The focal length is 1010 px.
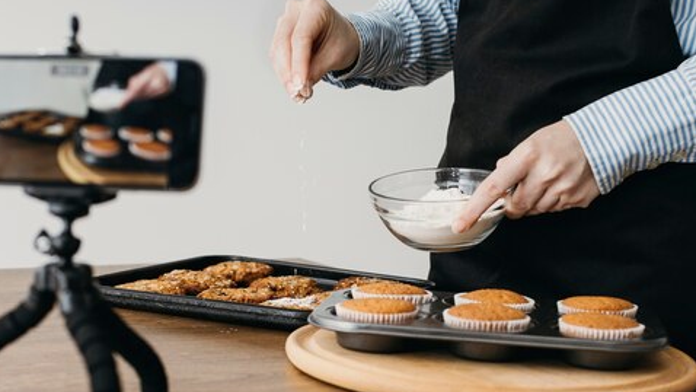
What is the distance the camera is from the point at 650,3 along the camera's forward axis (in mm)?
1267

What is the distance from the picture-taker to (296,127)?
3.26 meters

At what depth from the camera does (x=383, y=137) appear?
339cm

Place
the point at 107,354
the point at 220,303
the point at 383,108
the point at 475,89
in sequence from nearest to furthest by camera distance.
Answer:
1. the point at 107,354
2. the point at 220,303
3. the point at 475,89
4. the point at 383,108

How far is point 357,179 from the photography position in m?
3.37

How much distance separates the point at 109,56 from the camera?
58cm

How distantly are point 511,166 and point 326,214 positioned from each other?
2.20m

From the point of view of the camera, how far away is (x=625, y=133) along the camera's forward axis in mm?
1183

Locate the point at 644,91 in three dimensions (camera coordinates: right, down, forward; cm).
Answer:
(35, -12, 120)

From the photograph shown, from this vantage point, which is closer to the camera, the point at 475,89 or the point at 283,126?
the point at 475,89

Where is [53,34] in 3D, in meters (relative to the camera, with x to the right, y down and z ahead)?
(-0.86, -0.47, 2.91)

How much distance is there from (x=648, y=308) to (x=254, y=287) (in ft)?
1.66

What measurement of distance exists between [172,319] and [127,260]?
75.0 inches

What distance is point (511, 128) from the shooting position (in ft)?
4.44

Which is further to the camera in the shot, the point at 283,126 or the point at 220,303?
the point at 283,126

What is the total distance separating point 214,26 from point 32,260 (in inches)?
35.5

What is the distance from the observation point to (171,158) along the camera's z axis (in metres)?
0.58

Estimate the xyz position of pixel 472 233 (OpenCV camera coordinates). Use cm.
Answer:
(15, 4, 118)

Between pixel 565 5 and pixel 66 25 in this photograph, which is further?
pixel 66 25

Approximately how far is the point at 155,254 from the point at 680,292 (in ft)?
6.85

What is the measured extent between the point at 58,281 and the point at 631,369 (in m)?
0.54

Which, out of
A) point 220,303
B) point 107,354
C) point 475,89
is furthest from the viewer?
point 475,89

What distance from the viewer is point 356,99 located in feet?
11.0
